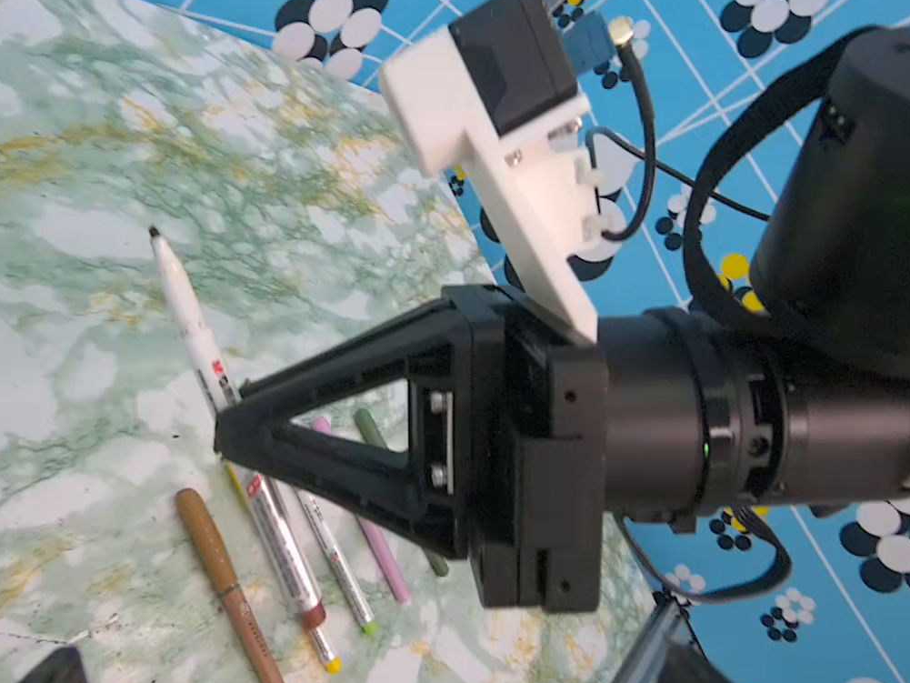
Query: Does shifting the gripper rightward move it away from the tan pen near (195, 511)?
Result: yes
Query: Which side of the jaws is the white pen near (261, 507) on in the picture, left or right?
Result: left
